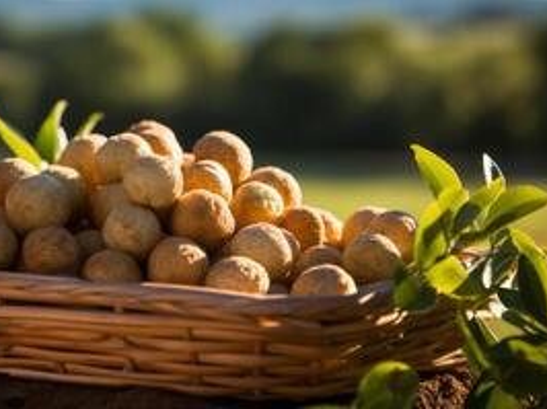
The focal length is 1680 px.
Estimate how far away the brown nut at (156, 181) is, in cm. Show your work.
Opposite edges: (121, 181), (183, 181)
Physical span ~ 3.4 cm
Apparent span = 183 - 121 = 62 px
Distance from the camera = focal length * physical span / apparent span = 1680 * 3.4 / 62 = 92.1 cm
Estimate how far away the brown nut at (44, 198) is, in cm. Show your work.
Opposite edges: (4, 203), (75, 203)
Physical span ~ 4.0 cm
Apparent span = 75 - 4 = 71 px
Distance from the camera = focal length * physical span / apparent span = 1680 * 4.0 / 71 = 94.6 cm
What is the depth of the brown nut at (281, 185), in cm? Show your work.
Opposite edges: (253, 169), (303, 202)
Physical span ~ 3.5 cm
Apparent span = sqrt((303 - 253)**2 + (202 - 169)**2) = 60 px
Distance from the camera = focal length * physical span / apparent span = 1680 * 3.5 / 60 = 98.0 cm
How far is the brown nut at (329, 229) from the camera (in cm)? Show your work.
Opposite edges: (326, 209), (336, 246)
Physical span ~ 2.2 cm
Apparent span = sqrt((336 - 326)**2 + (246 - 209)**2) = 38 px
Distance from the camera = focal length * physical span / apparent span = 1680 * 2.2 / 38 = 97.3 cm
